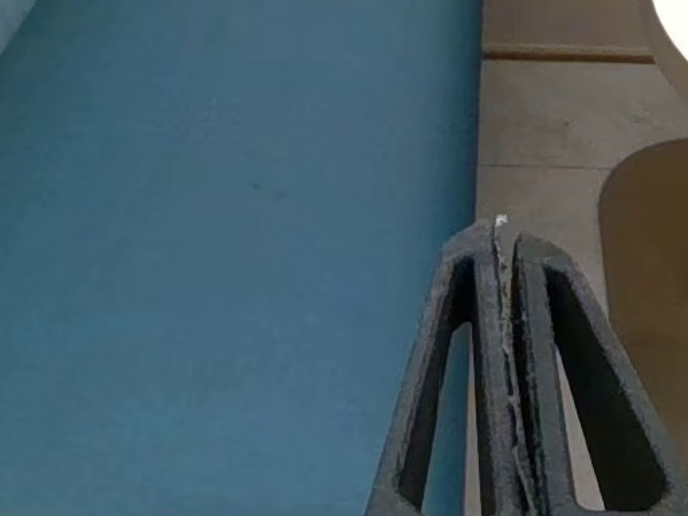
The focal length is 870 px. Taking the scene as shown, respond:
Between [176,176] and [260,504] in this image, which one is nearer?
[260,504]

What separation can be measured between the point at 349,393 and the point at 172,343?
0.147 m

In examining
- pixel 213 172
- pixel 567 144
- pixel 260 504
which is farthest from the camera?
pixel 567 144

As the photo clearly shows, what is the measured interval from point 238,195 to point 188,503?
0.297 metres

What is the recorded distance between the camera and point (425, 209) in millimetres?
754

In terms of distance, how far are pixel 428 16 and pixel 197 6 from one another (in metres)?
0.266

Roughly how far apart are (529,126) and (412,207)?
787 mm

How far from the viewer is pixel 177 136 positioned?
85.9cm

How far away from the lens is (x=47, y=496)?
1.990ft

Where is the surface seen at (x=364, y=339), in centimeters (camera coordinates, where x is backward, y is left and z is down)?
(-66.8, -1.6, 6.3)

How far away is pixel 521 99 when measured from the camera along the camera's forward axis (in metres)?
1.531

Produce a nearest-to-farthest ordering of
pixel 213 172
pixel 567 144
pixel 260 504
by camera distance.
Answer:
1. pixel 260 504
2. pixel 213 172
3. pixel 567 144

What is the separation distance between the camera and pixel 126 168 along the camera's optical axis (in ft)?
2.733

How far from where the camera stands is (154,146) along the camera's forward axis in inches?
33.47

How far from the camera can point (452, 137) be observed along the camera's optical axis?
820 millimetres

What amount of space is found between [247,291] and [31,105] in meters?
0.368

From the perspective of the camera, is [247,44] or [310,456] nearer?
[310,456]

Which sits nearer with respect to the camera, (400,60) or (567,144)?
(400,60)

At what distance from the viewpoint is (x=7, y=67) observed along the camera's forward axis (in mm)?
974

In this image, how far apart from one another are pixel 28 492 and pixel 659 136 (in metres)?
1.169

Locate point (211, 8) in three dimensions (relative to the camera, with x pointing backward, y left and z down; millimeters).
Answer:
(-1008, 147, -280)

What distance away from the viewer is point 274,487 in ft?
1.941

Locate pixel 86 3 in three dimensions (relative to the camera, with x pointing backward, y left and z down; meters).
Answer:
(-1.048, 0.296, -0.295)
